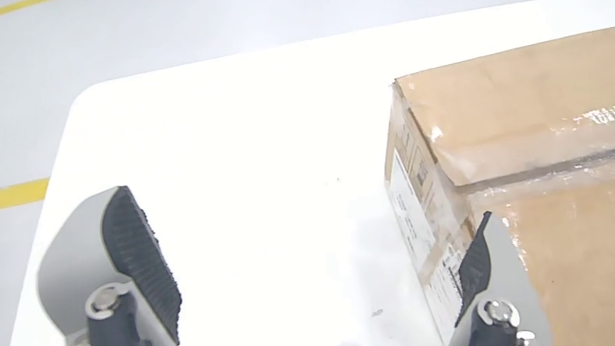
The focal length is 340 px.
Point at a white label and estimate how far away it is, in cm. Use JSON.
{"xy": [422, 238], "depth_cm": 31.6}
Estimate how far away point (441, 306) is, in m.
0.309
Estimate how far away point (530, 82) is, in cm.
26.6
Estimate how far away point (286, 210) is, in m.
0.424
